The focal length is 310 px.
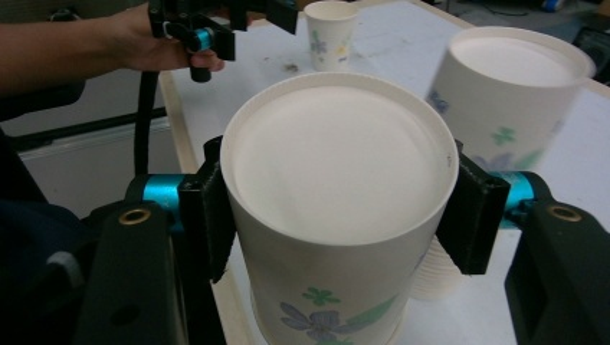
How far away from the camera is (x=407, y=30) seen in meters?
0.559

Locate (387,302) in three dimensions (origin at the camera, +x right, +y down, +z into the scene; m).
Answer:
(0.024, 0.038, 0.091)

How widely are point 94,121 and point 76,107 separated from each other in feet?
0.669

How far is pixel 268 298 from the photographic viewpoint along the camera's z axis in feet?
0.316

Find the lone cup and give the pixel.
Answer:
(328, 32)

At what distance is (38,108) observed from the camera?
1.233 ft

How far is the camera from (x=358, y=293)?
82 mm

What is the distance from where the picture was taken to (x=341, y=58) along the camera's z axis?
0.440 m

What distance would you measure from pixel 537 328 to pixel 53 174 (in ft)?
4.991

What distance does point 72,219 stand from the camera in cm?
37.5

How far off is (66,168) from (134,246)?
146.4 cm

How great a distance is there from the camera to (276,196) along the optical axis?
80 mm

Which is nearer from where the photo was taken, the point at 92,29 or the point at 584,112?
the point at 92,29

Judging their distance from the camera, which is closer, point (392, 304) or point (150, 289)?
point (150, 289)

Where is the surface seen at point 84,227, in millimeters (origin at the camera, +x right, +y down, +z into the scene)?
(-261, 66, 367)

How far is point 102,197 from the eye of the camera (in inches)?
43.78

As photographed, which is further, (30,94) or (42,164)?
(42,164)

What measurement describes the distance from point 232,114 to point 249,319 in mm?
253
